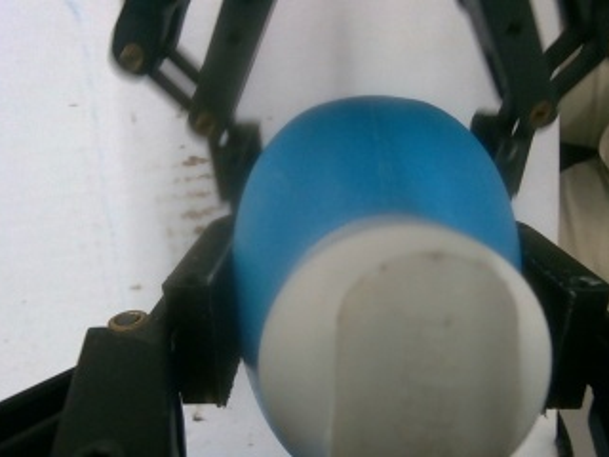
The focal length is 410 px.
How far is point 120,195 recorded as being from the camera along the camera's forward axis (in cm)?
27.6

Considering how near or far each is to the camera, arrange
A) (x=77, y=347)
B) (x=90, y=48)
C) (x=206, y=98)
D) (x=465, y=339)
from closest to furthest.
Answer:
1. (x=465, y=339)
2. (x=206, y=98)
3. (x=90, y=48)
4. (x=77, y=347)

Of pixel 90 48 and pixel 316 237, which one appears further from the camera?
pixel 90 48

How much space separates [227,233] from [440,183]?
0.049 metres

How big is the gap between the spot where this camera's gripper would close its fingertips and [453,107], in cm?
18.5

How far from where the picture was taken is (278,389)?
65mm

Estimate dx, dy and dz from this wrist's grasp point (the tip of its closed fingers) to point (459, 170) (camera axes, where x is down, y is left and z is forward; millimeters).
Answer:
(-18, -15, -32)

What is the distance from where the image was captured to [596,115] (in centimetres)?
38.8

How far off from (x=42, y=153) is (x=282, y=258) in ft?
0.875

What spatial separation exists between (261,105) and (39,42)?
5.74 inches

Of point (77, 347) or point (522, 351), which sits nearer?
point (522, 351)

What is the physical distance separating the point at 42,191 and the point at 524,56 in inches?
11.54

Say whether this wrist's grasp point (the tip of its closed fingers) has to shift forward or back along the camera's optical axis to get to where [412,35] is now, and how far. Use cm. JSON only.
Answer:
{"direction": "forward", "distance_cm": 14.1}

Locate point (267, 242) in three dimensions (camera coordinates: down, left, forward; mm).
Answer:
(3, 7, 78)

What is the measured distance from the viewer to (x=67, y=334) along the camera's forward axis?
11.45 inches

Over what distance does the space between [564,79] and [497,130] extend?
0.022m

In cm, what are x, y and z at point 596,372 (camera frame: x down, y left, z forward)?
(2.7, -5.4, 7.3)

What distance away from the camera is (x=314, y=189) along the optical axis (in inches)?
3.01

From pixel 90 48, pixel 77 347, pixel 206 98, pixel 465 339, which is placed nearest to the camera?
pixel 465 339

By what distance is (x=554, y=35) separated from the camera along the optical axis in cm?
24.6

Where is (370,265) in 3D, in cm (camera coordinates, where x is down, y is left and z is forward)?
(0.6, -1.0, 6.1)

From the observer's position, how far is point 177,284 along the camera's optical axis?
0.248 ft

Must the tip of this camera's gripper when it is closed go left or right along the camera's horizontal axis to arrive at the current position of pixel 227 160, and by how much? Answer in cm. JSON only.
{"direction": "left", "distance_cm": 3.9}

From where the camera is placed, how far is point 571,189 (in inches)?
16.25

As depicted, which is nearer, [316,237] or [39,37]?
[316,237]

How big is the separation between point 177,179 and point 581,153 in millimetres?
431

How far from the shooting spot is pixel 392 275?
2.37 inches
